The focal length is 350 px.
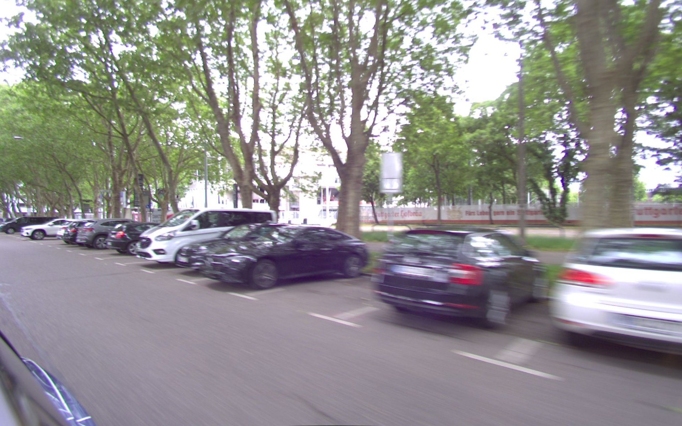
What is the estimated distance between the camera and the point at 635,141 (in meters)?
35.0

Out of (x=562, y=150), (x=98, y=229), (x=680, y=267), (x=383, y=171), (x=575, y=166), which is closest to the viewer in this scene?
(x=680, y=267)

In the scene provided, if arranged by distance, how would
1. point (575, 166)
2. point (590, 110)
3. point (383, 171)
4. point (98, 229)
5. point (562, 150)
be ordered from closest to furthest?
point (590, 110), point (383, 171), point (98, 229), point (575, 166), point (562, 150)

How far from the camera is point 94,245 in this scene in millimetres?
17997

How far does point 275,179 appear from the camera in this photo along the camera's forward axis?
92.2 feet

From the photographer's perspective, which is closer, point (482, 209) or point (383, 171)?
point (383, 171)

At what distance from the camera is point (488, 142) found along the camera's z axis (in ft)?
107

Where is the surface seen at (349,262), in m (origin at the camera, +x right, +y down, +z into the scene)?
(0.36, 1.31, 9.52)

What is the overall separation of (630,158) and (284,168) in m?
39.9

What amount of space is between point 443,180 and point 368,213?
38.3 ft

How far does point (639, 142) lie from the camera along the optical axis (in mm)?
34404

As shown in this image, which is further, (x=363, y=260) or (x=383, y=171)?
(x=383, y=171)

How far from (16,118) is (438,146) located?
134 ft

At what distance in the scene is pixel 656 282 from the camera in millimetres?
3462

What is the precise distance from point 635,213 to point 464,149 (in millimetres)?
17418

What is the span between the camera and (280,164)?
2960 centimetres

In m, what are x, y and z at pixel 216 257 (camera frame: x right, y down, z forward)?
(-2.54, 0.95, 7.57)

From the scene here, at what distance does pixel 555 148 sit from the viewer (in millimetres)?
33783

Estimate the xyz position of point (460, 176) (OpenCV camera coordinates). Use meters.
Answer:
(14.94, -4.07, 42.31)

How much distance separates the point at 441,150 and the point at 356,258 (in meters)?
30.5

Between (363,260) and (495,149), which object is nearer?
(363,260)

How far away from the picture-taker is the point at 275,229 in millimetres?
9622

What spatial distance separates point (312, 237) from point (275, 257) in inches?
106
